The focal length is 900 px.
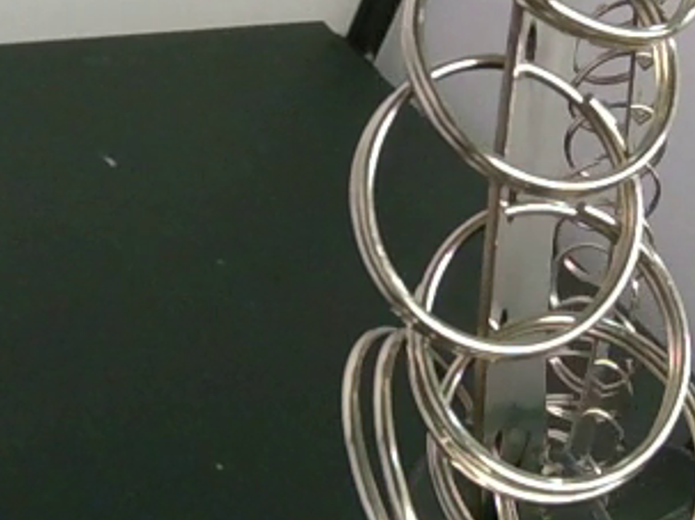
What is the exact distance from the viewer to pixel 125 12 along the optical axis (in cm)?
75.2

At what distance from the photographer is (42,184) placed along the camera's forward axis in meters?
0.614

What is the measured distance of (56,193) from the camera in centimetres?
61.4

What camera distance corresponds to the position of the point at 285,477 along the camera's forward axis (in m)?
0.520

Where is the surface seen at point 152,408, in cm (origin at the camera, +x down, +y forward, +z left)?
(8.0, 52.4, 10.4)

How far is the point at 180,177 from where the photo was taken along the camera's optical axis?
66.5 cm

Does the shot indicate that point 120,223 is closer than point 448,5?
Yes

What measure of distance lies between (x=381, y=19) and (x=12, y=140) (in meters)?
0.415

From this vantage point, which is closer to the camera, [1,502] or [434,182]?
[1,502]

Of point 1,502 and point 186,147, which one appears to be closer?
point 1,502

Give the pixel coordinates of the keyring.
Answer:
(521, 298)

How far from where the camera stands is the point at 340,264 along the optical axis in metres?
0.657

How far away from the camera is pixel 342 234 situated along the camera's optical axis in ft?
2.230

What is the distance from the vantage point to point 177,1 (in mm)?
776

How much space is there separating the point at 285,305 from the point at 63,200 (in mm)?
157

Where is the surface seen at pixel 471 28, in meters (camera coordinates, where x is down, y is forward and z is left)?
(-0.221, 0.842, -0.118)

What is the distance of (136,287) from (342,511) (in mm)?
187

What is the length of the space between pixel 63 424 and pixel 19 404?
2.4 cm
